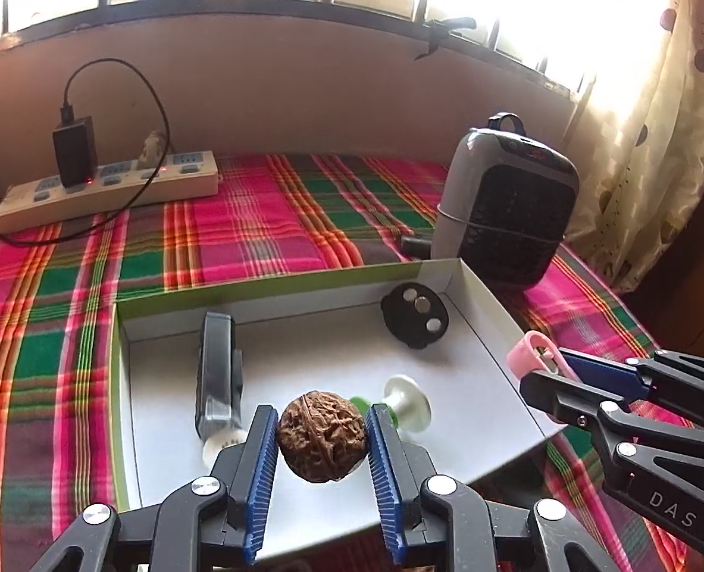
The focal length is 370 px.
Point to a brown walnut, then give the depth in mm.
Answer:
(319, 444), 100 mm

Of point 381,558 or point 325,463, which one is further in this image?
point 381,558

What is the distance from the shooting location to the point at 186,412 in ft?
0.553

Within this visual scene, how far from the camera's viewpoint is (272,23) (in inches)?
14.01

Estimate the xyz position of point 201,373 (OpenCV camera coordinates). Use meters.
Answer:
(-0.072, 0.041, 0.162)

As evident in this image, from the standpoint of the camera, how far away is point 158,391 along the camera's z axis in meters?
0.173

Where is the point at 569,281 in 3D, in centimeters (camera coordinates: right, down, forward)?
(25.2, -1.0, 37.1)

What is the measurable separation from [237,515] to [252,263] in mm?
223

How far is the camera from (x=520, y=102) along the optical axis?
1.807 feet

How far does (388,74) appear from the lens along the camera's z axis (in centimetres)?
45.1

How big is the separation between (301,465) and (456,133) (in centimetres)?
57.6

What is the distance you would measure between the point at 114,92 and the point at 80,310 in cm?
29.5

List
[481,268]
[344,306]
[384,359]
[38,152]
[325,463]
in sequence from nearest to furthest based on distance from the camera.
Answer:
[325,463] < [384,359] < [344,306] < [481,268] < [38,152]

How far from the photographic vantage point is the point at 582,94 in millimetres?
564

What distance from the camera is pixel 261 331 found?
221 millimetres

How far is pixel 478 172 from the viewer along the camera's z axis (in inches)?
9.67

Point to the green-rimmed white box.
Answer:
(482, 304)

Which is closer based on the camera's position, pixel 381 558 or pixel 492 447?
pixel 381 558

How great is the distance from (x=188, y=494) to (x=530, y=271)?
301mm
